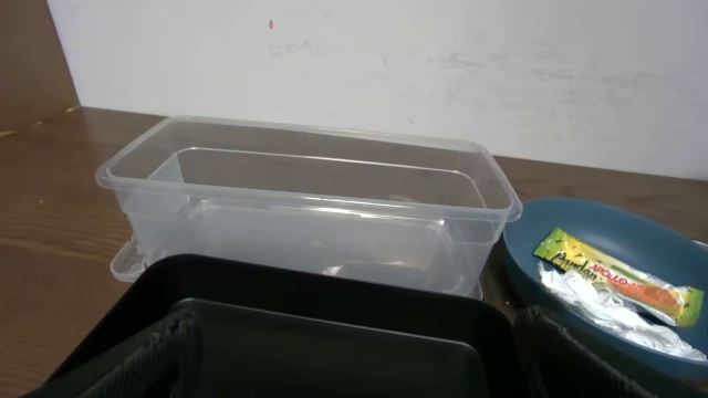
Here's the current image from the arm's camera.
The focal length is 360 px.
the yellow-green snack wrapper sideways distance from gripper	11 in right
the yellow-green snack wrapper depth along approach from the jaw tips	7 in
